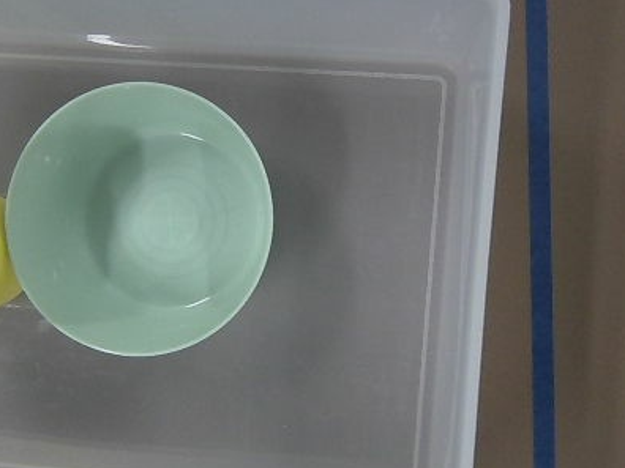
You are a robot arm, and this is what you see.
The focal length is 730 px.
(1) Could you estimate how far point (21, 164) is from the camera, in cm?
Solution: 32.9 centimeters
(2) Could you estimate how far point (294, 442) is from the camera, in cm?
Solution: 35.7 centimeters
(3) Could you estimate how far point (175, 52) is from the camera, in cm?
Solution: 36.5 centimeters
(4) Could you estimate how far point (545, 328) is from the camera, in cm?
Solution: 34.2 centimeters
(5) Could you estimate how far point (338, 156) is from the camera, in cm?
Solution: 35.6 centimeters
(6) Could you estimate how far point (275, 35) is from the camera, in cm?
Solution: 33.2 centimeters
